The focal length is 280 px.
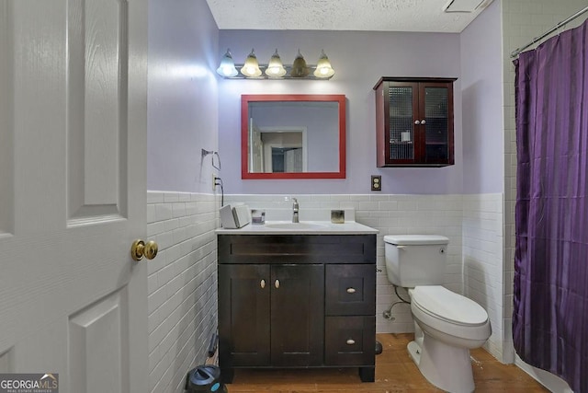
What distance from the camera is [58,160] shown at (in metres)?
0.49

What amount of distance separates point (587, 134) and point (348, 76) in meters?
1.44

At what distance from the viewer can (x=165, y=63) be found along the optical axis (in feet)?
3.93

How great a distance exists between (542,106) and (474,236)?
96cm

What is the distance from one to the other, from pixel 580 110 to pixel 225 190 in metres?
2.07

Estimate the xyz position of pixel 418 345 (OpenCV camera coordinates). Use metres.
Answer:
(0.85, 1.02, 1.90)

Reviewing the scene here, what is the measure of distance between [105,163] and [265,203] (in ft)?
5.07

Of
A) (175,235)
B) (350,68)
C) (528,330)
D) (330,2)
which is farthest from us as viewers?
(350,68)

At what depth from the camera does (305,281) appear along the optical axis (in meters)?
1.58

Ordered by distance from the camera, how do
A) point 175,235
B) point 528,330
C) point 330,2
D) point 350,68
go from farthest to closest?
point 350,68 > point 330,2 > point 528,330 > point 175,235

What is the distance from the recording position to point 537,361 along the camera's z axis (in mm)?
1479

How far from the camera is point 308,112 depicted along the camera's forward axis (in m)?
2.16

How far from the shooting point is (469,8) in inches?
74.8

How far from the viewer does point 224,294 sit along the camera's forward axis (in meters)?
1.57

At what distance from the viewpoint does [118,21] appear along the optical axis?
2.19 feet

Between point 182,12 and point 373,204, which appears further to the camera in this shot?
point 373,204

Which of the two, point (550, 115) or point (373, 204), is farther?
point (373, 204)

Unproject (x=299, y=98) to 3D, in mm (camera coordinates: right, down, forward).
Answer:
(46, -748, 2135)

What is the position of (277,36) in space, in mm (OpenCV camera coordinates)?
(-132, -1239, 2154)

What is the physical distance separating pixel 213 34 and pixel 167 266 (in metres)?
1.65

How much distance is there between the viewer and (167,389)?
1.22 m

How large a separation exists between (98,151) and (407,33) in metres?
2.37

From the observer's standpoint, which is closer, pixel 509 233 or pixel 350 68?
pixel 509 233
